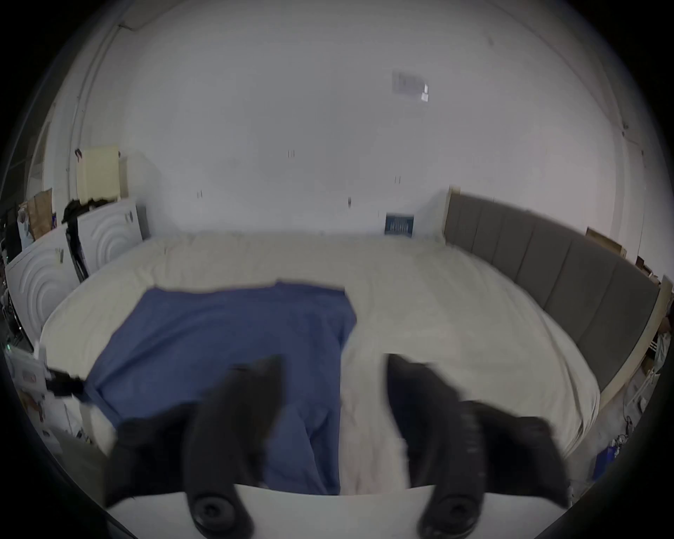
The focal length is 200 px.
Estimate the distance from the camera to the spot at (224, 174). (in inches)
39.6 inches
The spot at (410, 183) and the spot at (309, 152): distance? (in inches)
24.0 inches
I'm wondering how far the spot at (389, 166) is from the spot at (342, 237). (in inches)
19.6 inches
